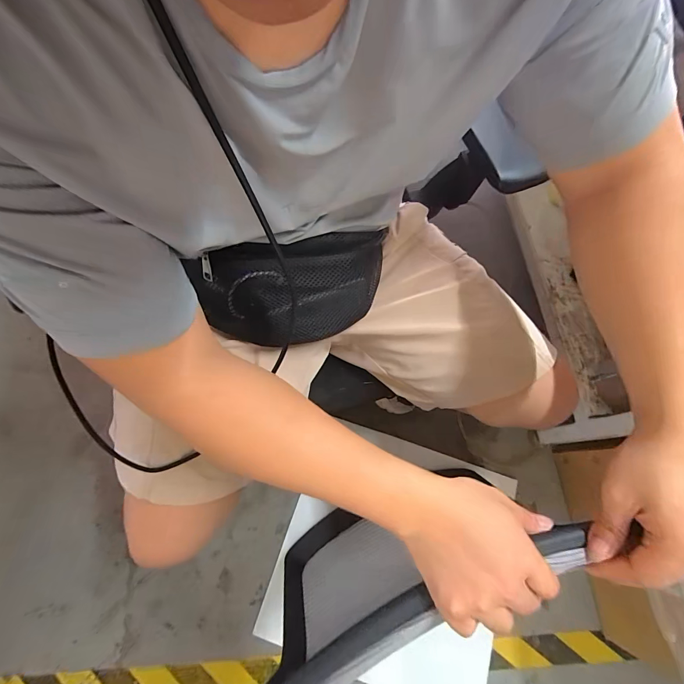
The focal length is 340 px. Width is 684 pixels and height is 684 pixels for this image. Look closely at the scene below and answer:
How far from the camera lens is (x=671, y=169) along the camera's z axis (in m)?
0.283

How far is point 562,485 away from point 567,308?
0.429 meters

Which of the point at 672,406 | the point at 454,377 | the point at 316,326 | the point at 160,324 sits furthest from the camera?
the point at 454,377

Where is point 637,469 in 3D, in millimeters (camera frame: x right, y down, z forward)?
(244, 106, 283)

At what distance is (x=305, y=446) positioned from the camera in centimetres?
28.1

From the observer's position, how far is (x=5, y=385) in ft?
3.241

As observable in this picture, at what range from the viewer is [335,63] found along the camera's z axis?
0.723 feet

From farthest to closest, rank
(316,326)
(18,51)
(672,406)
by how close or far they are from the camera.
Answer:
(316,326), (672,406), (18,51)

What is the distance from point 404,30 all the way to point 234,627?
102.5 centimetres

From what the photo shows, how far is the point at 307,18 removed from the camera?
19.9 centimetres

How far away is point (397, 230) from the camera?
46.4 cm

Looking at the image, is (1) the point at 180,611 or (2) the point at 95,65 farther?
(1) the point at 180,611

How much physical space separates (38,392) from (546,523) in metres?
1.287

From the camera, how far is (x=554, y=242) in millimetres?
813

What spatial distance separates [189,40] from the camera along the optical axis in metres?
0.180

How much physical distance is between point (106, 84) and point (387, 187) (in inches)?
8.69

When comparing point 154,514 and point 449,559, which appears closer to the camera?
point 449,559

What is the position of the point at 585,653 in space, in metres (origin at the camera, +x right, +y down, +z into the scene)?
(0.523, 0.667, 0.733)

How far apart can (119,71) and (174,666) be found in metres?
1.005

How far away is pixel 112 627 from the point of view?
75.8 centimetres

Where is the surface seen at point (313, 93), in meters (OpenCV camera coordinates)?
(-0.019, -0.167, 0.230)

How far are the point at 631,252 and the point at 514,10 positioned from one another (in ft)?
0.702

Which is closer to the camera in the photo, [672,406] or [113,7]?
[113,7]
